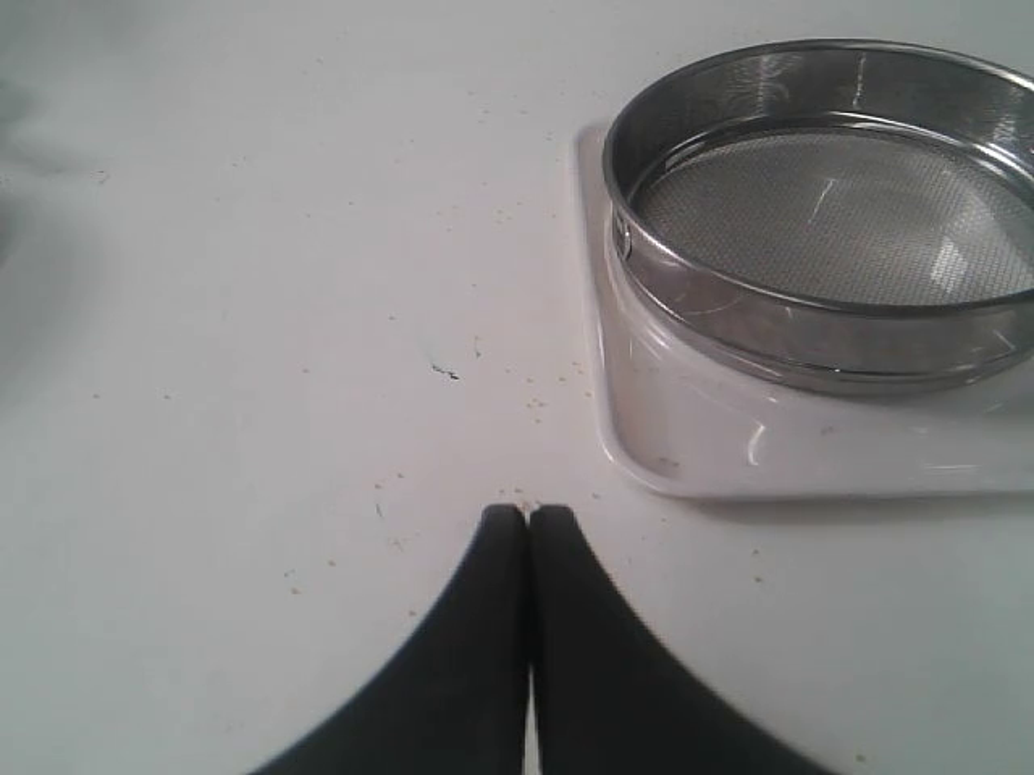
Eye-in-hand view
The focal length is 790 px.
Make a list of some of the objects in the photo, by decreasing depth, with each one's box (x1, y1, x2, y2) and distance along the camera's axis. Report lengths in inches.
round metal sieve: [604, 40, 1034, 392]; 15.0 in
white plastic tray: [574, 126, 1034, 499]; 11.9 in

